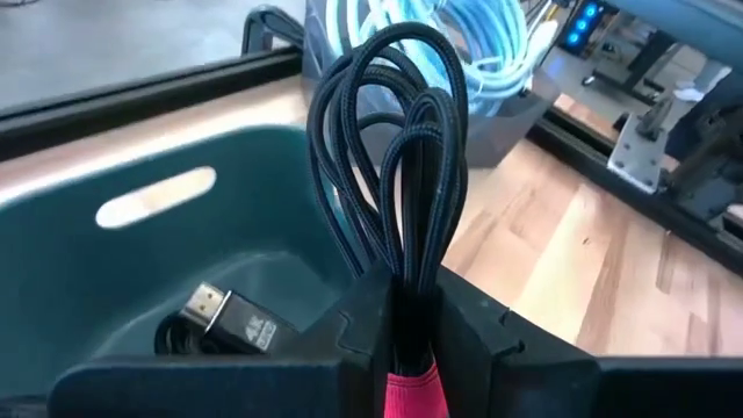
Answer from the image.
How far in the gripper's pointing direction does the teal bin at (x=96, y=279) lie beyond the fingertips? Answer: 0.028 m.
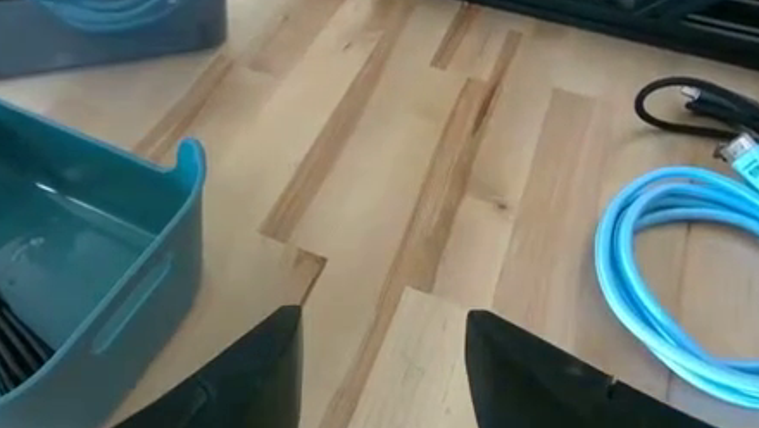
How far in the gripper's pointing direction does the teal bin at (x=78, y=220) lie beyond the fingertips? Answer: 0.197 m.
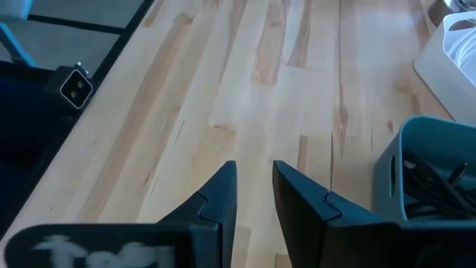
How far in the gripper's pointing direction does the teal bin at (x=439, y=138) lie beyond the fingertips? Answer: 0.158 m.
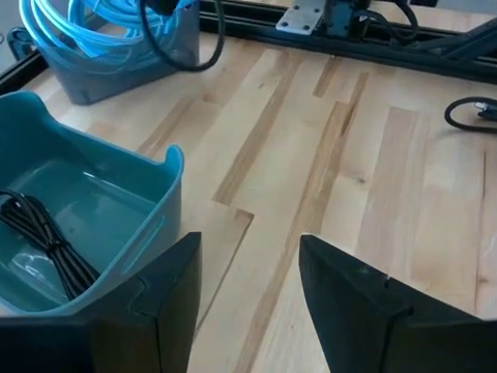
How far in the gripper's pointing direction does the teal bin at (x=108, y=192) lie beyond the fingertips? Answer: 0.204 m.
